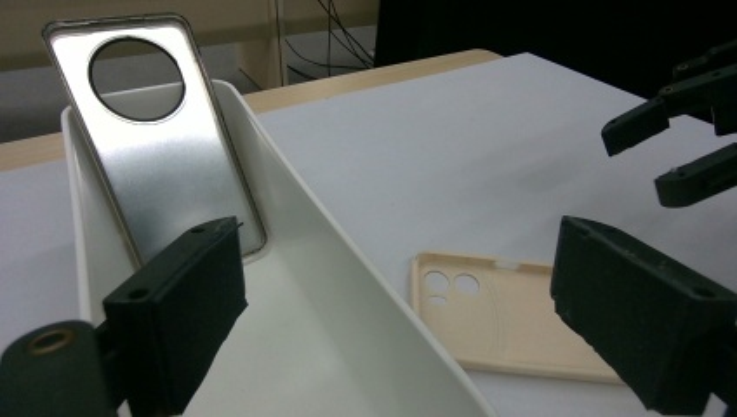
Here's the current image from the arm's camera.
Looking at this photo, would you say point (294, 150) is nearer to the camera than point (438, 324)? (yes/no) no
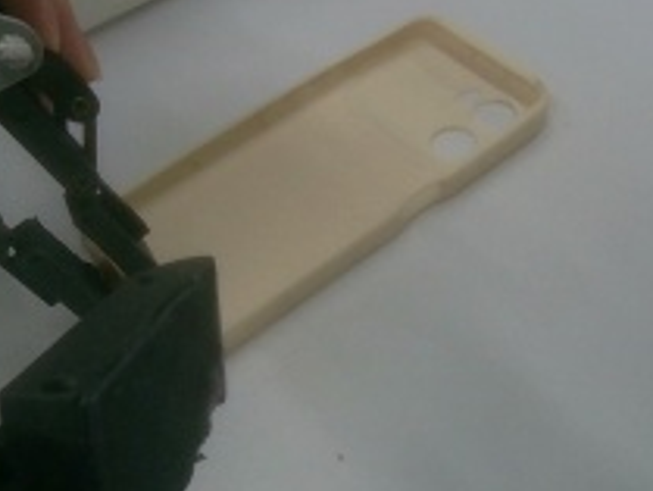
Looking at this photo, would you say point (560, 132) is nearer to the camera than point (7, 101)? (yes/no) no
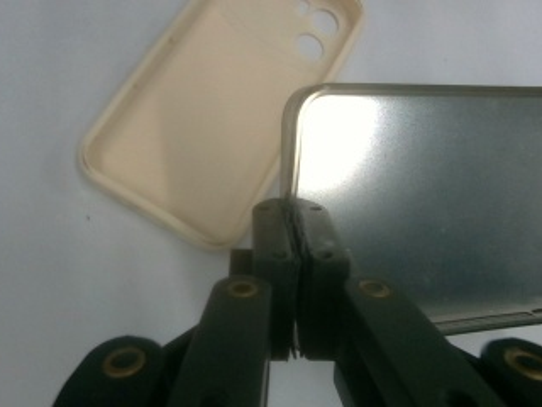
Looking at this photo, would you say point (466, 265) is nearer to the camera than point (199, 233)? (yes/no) yes
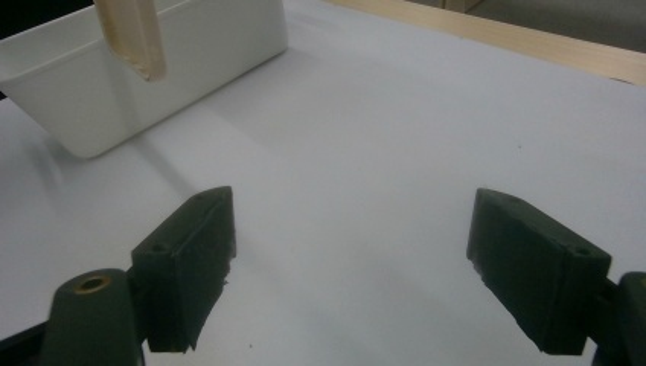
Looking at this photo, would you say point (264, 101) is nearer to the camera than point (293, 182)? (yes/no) no
